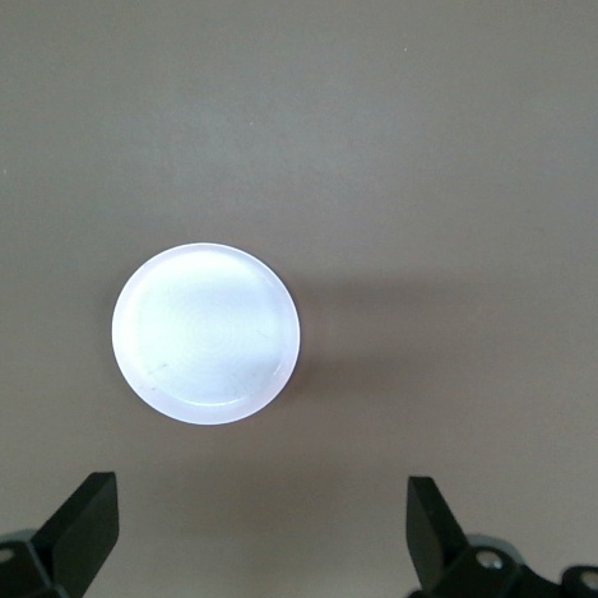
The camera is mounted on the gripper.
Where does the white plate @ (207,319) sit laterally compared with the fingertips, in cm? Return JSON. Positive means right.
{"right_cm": -7.9}
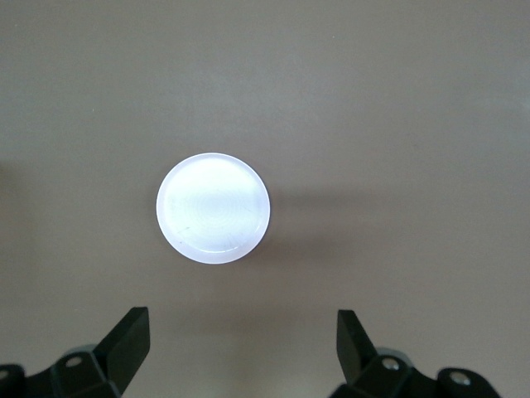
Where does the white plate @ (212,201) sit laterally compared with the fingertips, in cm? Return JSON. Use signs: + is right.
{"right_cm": -7.7}
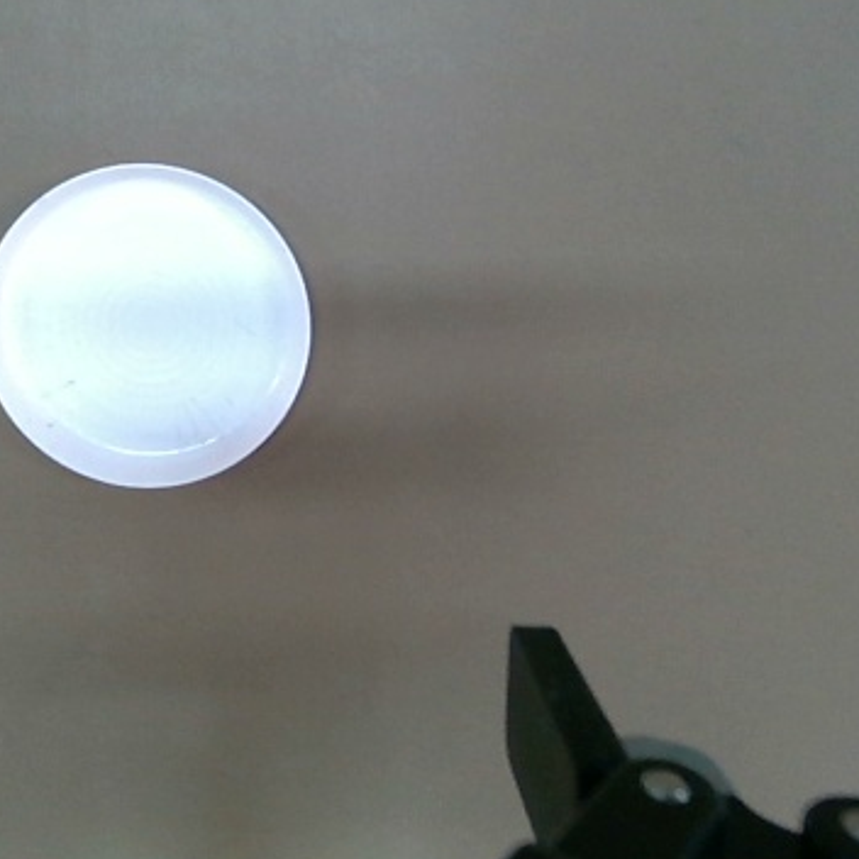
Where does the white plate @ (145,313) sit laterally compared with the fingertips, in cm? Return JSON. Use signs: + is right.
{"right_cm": -7.5}
